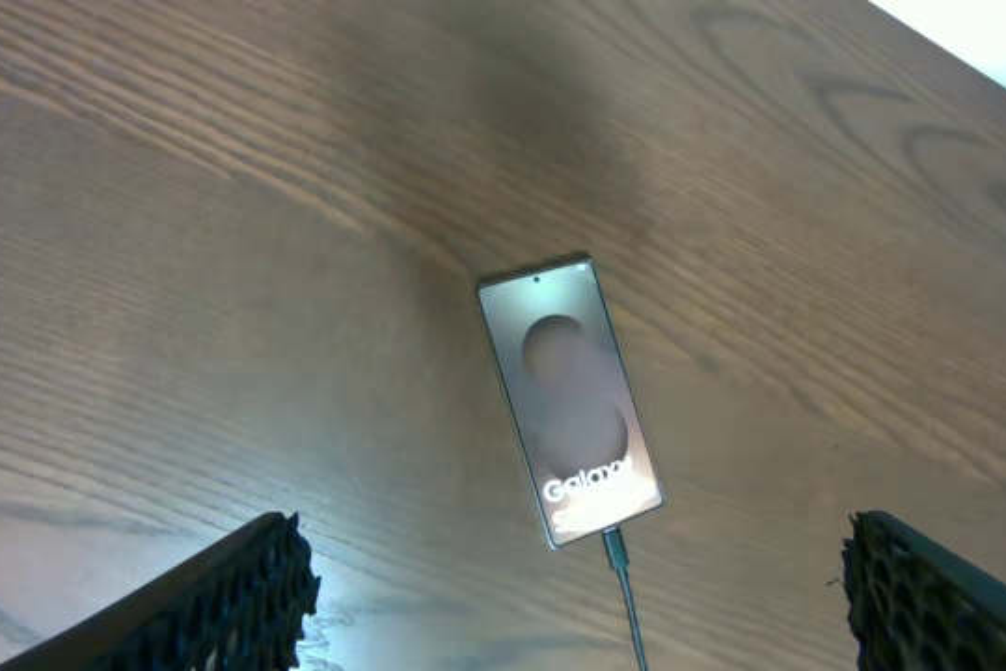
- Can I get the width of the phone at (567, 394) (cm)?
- 7.4 centimeters
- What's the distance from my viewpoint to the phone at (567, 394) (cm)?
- 36.7 centimeters
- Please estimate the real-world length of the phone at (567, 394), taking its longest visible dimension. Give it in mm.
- 161 millimeters
